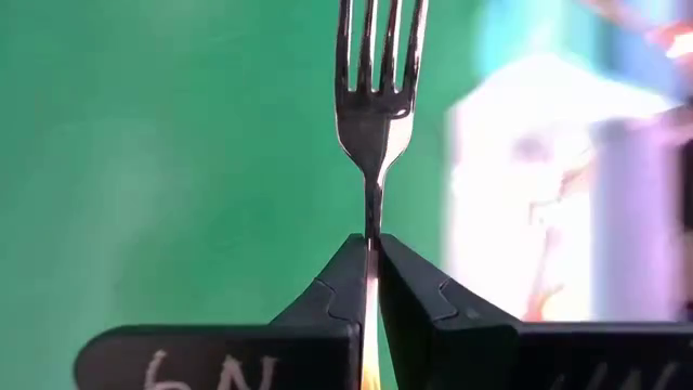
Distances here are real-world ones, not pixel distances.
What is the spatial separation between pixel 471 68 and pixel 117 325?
319 millimetres

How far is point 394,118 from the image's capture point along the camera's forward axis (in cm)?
9.8

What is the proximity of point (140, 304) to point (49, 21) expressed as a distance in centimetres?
16.4

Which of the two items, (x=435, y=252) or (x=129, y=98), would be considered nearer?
(x=129, y=98)

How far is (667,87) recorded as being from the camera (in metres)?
0.336

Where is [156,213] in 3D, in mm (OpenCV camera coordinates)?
(-110, 12, 205)

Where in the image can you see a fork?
[375,98]

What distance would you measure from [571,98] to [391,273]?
1.017ft

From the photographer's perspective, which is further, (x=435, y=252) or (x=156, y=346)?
(x=435, y=252)

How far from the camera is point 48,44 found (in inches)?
7.51

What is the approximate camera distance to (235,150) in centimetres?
22.5

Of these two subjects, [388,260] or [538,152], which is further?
[538,152]

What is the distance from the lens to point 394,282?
8.4 centimetres

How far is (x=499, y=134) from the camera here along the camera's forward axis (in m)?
0.312

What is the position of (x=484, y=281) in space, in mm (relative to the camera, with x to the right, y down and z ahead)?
(116, 72, 292)

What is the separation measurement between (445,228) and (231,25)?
214 millimetres

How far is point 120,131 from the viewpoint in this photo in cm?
20.1

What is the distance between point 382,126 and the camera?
9.8 cm
